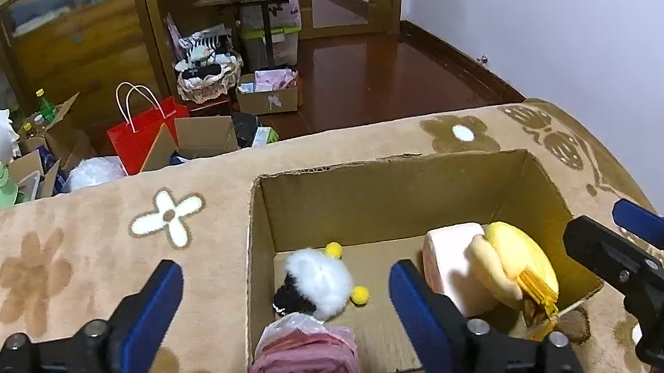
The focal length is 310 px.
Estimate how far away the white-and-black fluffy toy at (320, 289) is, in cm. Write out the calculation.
True span: about 5.3 cm
Edges: (284, 278), (349, 298)
Span in pixels = sqrt((349 - 284)^2 + (298 - 278)^2) = 68 px
Distance = focal length * true span / span in pixels = 310 * 5.3 / 68 = 24.2 cm
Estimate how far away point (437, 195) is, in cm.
24.6
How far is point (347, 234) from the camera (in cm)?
27.8
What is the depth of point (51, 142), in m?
0.79
